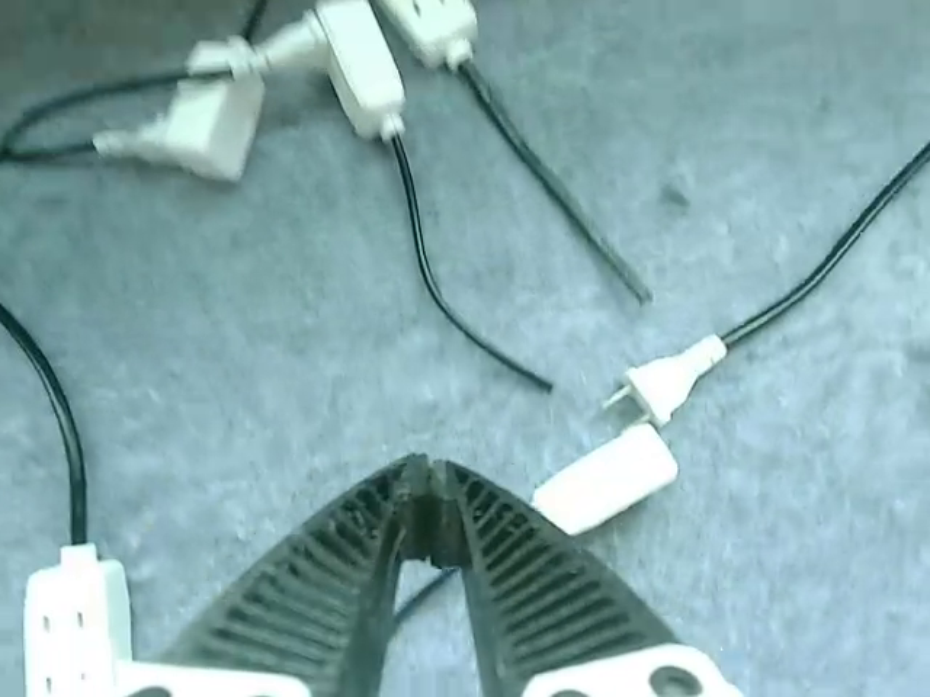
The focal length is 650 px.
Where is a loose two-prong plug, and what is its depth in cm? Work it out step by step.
Location: (667, 381)
Opposite edges: (650, 362), (688, 395)
Apparent span = sqrt((688 - 650)**2 + (395 - 362)**2) = 50 px
True span ~ 1.9 cm
Distance = focal length * true span / apparent span = 650 * 1.9 / 50 = 24.7 cm
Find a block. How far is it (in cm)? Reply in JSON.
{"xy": [73, 626], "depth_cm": 23.4}
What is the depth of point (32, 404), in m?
0.266
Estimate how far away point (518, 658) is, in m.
0.081
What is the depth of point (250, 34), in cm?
29.2
